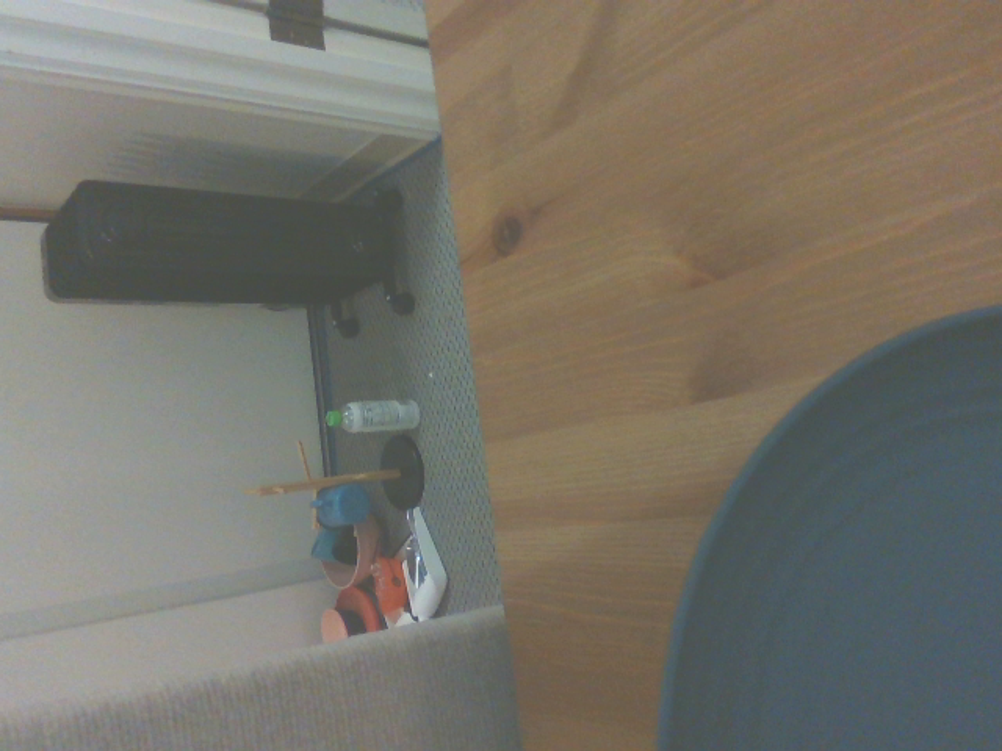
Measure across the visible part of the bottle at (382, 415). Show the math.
Physical size ≈ 15.7 cm
Edge pixels: (326, 418), (418, 414)
Size in the image = √((418 − 326)² + (418 − 414)²) = 92 px
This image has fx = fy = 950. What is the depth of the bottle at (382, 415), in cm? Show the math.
Distance = focal length × physical size ÷ size in the image = 950 × 15.7 ÷ 92 = 162.1 cm
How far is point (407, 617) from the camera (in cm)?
154.9
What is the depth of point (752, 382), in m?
0.352
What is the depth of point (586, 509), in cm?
42.3
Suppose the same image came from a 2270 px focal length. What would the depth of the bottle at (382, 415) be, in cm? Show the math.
Distance = focal length × physical size ÷ size in the image = 2270 × 15.7 ÷ 92 = 387.4 cm
